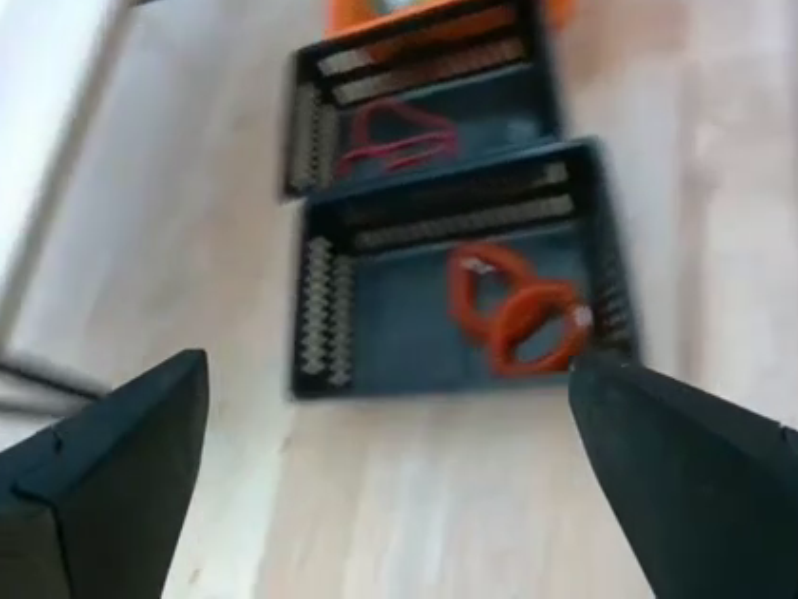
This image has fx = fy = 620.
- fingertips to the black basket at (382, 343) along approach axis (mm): 207
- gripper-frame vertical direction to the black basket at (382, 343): down
